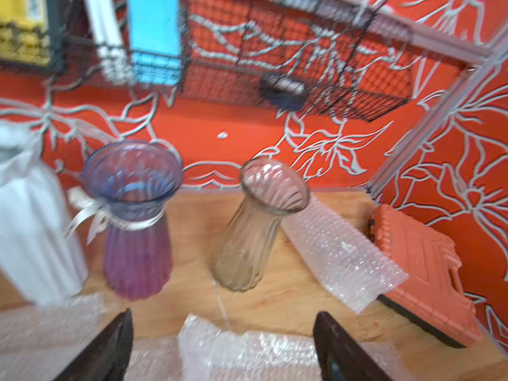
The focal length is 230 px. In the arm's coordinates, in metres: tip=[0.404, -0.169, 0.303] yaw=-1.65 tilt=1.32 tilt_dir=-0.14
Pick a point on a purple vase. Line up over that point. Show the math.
Purple vase: at (137, 245)
Where the gripper would land: below the picture
Gap right in the picture: about -0.075 m
Gap up in the picture: about 0.131 m
Picture right, in the arm's axes = (cos(yaw), sin(yaw)) = (cos(-1.65), sin(-1.65)) = (-0.079, -0.997)
Picture up, in the arm's axes = (-sin(yaw), cos(yaw)) = (0.997, -0.079)
Move = gap right * picture right + gap up * picture up = -0.075 * (-0.079, -0.997) + 0.131 * (0.997, -0.079) = (0.137, 0.064) m
New position = tip + move = (0.404, -0.169) + (0.137, 0.064) = (0.541, -0.105) m
Distance to move = sqrt(0.137^2 + 0.064^2) = 0.151 m
Lined up to begin with (within 0.02 m)? 0.151 >= 0.02, so no
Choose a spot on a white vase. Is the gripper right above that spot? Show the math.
White vase: at (10, 224)
Where the gripper would land: below the picture
Gap right in the picture: about -0.184 m
Gap up in the picture: about 0.105 m
Picture right, in the arm's axes = (cos(yaw), sin(yaw)) = (cos(-1.65), sin(-1.65)) = (-0.079, -0.997)
Picture up, in the arm's axes = (-sin(yaw), cos(yaw)) = (0.997, -0.079)
Move = gap right * picture right + gap up * picture up = -0.184 * (-0.079, -0.997) + 0.105 * (0.997, -0.079) = (0.119, 0.175) m
New position = tip + move = (0.404, -0.169) + (0.119, 0.175) = (0.523, 0.006) m
Distance to move = sqrt(0.119^2 + 0.175^2) = 0.212 m
Lined up (within 0.02 m)? 0.212 >= 0.02, so no
